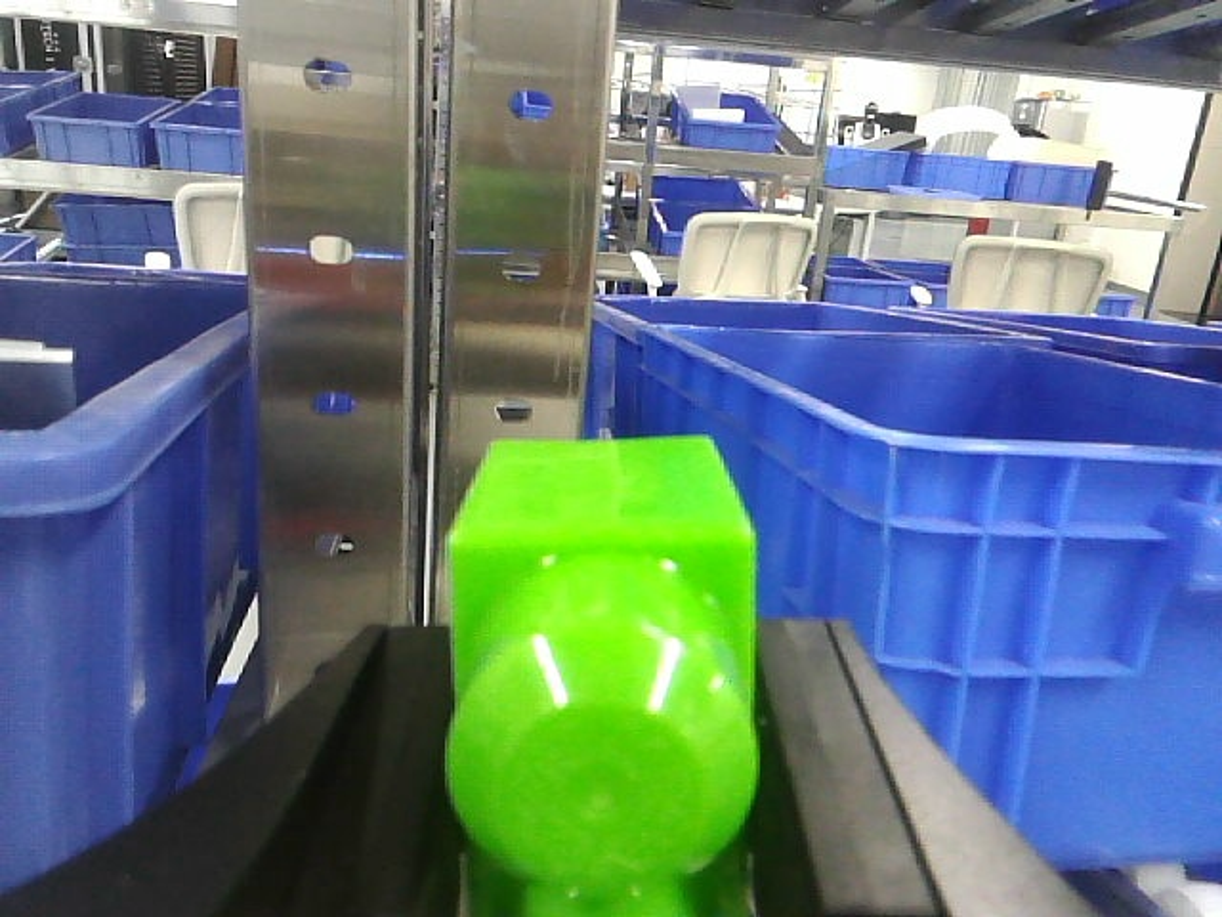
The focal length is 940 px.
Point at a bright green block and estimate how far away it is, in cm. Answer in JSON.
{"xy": [600, 763], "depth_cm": 7.8}
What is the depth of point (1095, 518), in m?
0.308
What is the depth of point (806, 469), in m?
0.360
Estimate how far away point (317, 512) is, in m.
0.302
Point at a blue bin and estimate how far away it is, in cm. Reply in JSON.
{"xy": [125, 497], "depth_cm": 24.6}
